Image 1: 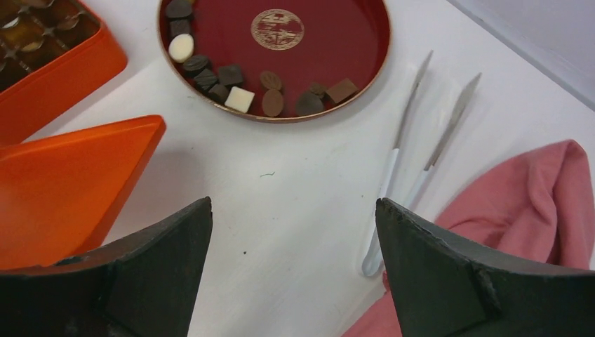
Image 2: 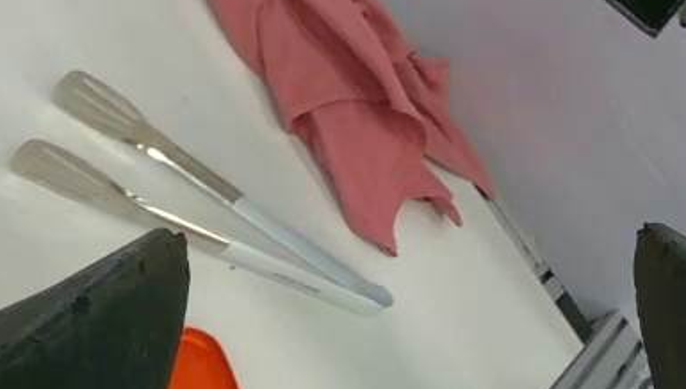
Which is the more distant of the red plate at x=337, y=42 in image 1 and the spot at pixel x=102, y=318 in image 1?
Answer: The red plate at x=337, y=42 in image 1.
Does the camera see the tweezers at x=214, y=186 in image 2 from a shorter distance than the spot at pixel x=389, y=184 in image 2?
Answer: Yes.
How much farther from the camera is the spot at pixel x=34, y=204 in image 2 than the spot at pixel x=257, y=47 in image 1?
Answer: 0.104 m.
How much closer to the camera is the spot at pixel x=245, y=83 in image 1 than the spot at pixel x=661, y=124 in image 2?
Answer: 0.370 m.
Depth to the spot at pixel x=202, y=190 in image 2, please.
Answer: 0.583 m.
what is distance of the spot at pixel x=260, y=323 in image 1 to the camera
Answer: 0.297 m.
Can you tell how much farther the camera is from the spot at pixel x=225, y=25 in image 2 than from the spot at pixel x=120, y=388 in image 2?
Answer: 0.559 m.
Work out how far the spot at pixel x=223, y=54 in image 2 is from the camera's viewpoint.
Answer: 0.670 m.
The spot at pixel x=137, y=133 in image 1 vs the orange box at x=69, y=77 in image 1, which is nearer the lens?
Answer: The spot at pixel x=137, y=133 in image 1.
